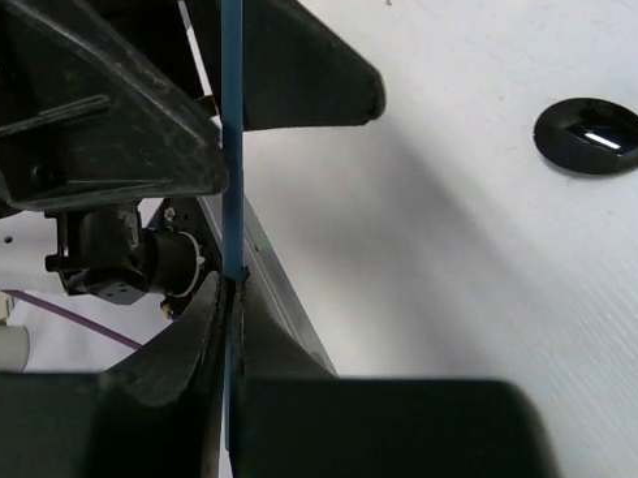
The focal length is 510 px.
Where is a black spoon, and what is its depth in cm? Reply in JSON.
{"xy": [587, 134], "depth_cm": 25.8}
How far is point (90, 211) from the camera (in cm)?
42.0
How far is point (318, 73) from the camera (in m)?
0.153
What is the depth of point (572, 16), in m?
0.290
